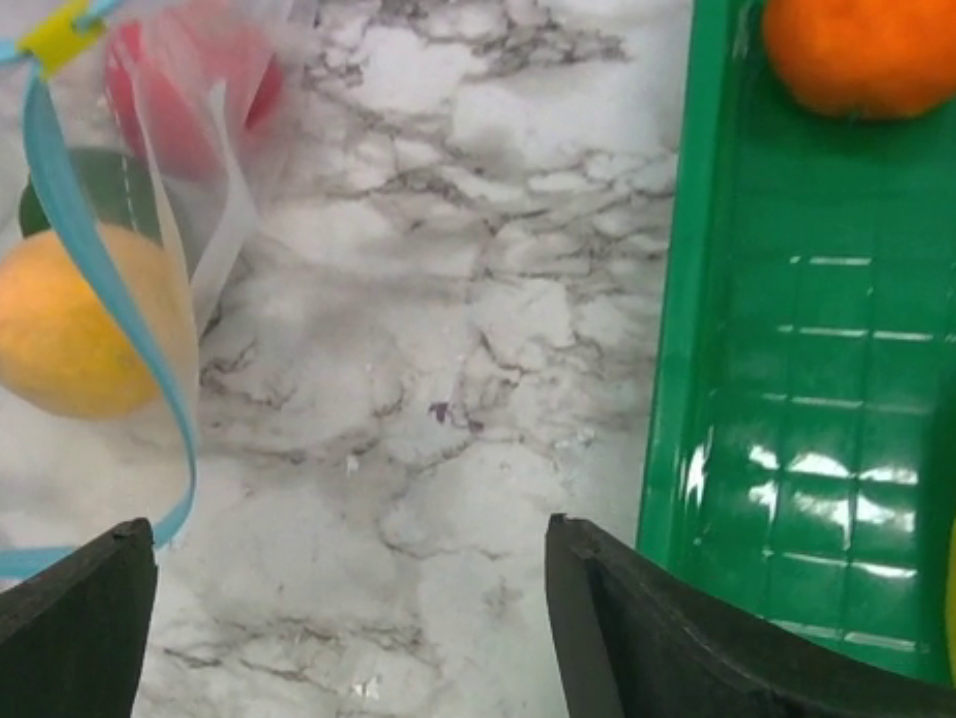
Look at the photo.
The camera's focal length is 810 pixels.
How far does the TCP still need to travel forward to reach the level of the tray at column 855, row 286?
155 mm

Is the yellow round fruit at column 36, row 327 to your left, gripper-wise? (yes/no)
yes

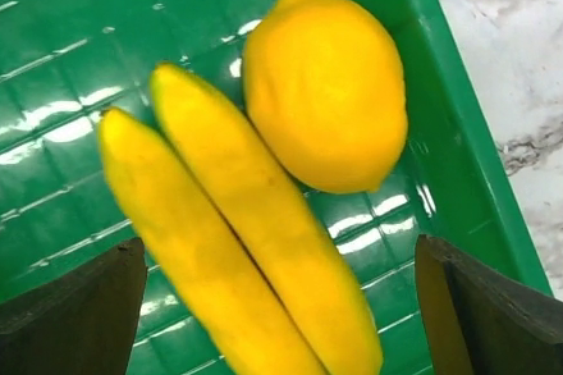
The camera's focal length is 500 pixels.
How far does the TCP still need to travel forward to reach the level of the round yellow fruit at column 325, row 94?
63 mm

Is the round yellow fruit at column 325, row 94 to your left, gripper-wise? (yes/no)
no

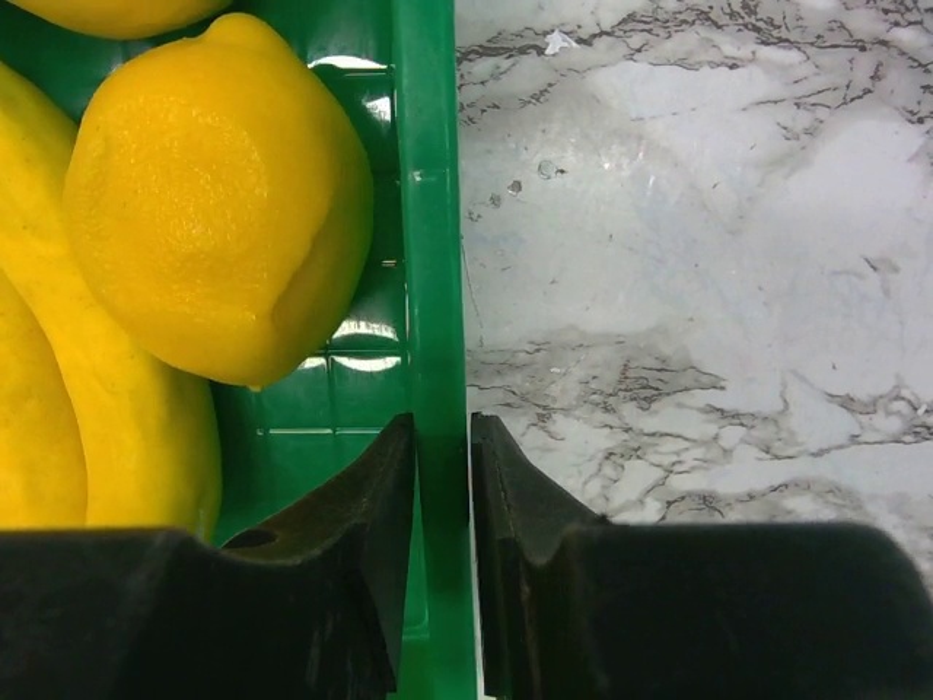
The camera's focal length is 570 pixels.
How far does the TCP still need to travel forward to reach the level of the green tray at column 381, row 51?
89 mm

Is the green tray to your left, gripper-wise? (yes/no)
yes

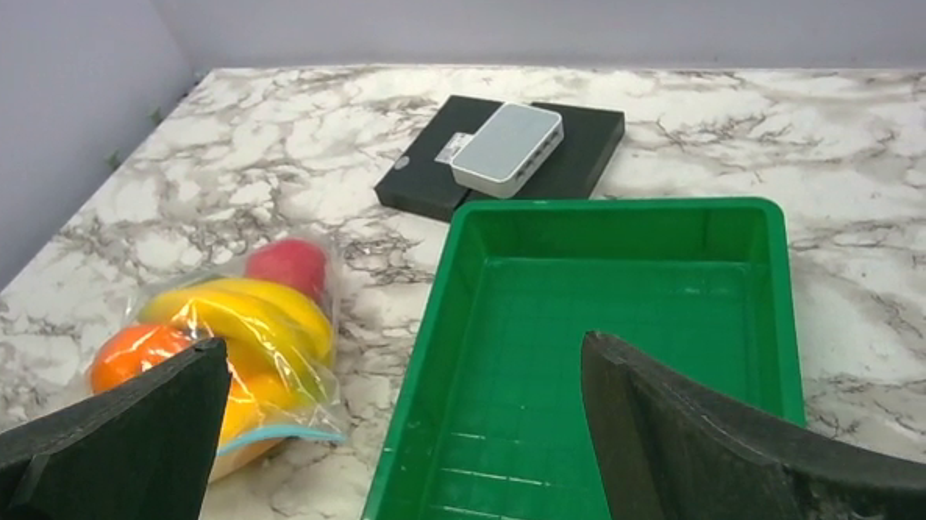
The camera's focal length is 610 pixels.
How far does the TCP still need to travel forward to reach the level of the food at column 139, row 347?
155 mm

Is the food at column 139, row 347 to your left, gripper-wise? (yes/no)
yes

